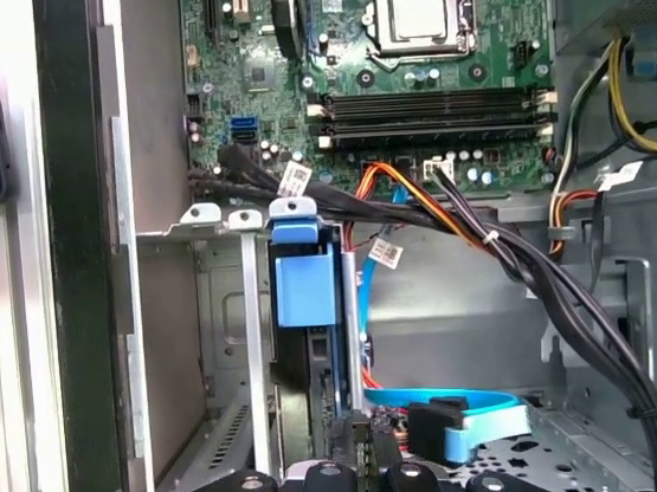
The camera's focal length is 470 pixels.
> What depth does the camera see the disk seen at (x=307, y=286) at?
Roughly 17.3 centimetres.
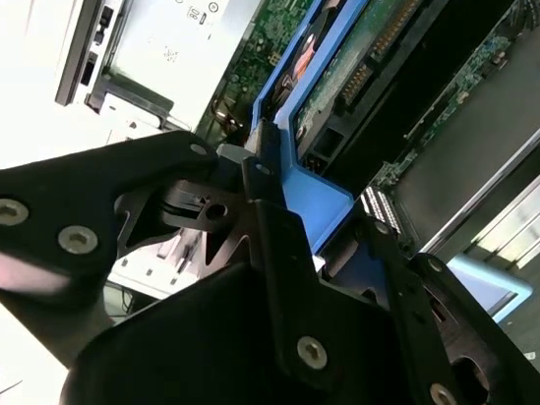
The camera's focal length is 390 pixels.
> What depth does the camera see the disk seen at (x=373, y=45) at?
Roughly 11.4 centimetres.
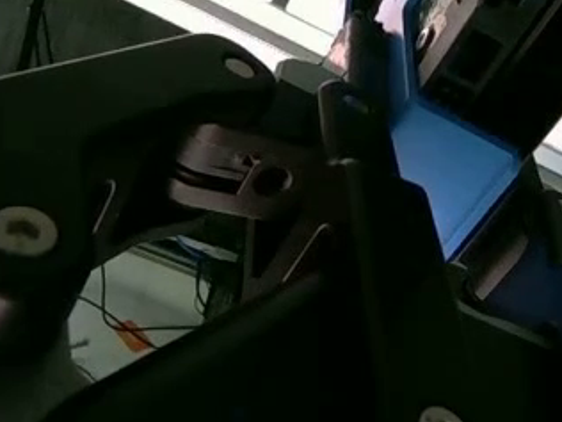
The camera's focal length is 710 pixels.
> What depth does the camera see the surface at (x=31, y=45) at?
Roughly 110.3 centimetres.
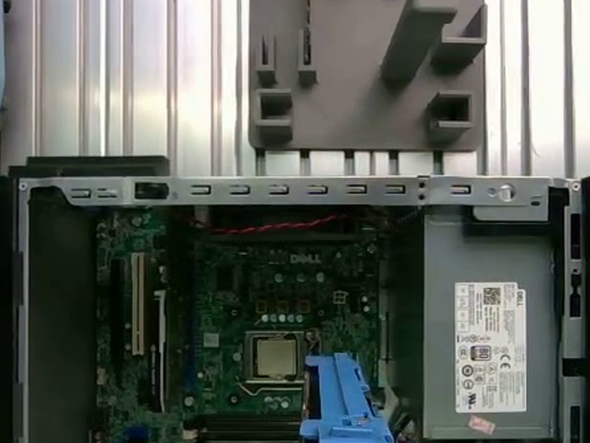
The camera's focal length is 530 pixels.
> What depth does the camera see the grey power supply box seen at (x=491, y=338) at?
Roughly 30.2 centimetres.
